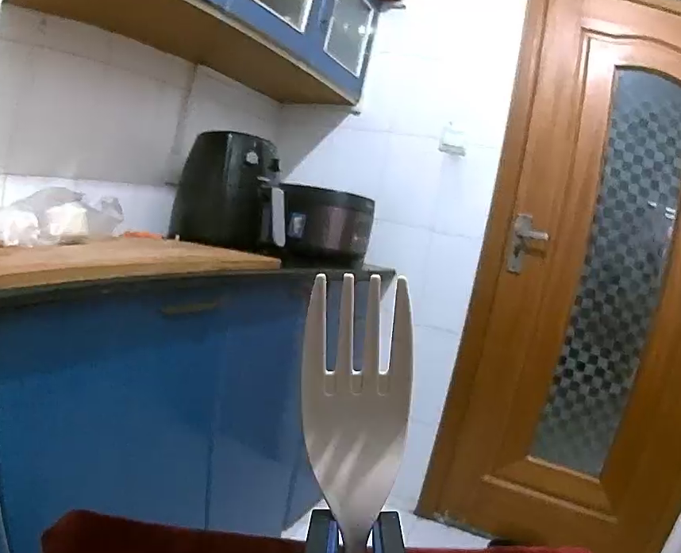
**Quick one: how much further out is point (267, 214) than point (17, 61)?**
340 millimeters

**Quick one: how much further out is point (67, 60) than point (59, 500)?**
370 millimeters

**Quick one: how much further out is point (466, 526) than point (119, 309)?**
815 millimeters

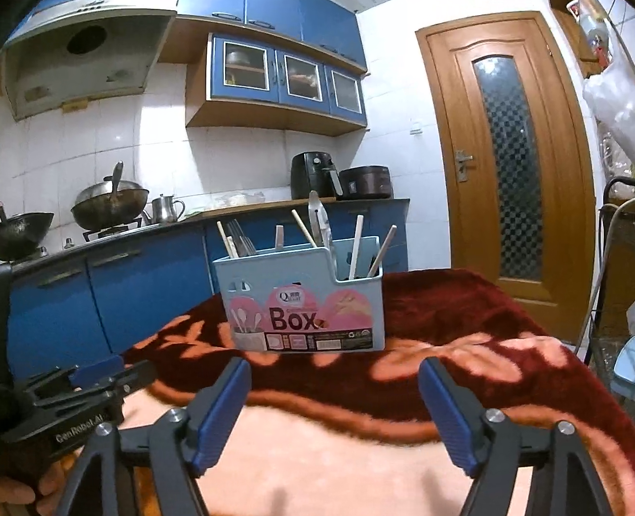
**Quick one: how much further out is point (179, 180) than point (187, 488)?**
1142 millimeters

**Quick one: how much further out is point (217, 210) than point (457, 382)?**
622 millimeters

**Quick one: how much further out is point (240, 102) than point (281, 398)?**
862 millimeters

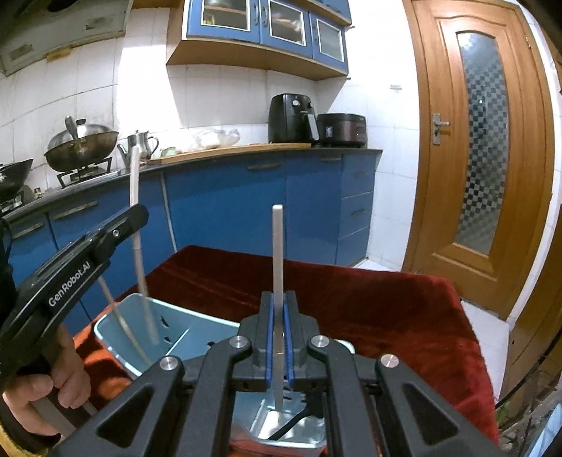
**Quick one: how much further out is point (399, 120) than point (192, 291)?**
774 millimeters

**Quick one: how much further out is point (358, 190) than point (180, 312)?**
1109 millimeters

